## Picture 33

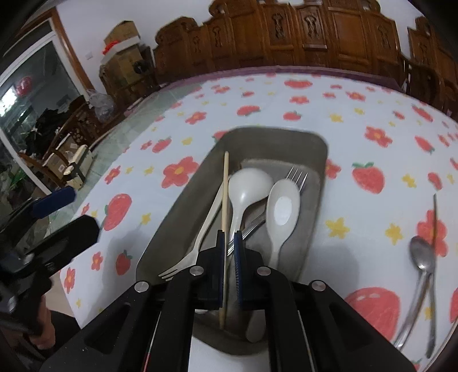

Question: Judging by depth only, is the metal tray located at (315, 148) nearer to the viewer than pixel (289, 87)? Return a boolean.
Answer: true

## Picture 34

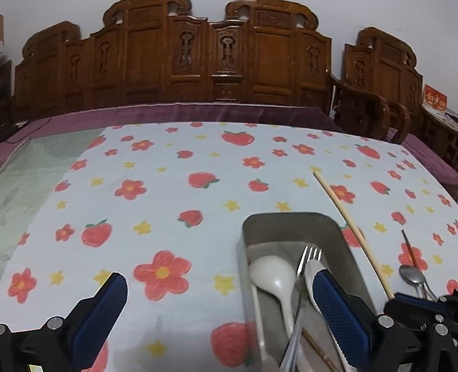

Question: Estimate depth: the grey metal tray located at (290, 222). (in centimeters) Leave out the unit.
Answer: 27.7

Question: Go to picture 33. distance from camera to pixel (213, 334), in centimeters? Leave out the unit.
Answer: 11.6

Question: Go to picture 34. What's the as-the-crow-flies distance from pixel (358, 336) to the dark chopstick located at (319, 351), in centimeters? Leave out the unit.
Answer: 17.0

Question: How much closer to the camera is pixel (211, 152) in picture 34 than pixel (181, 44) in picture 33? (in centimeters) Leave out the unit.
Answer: 64.0

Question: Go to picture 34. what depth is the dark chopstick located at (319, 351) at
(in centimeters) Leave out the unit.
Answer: 17.7

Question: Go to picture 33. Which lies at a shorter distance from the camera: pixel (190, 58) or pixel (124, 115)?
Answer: pixel (190, 58)

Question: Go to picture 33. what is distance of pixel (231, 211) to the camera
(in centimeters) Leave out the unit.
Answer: 19.3

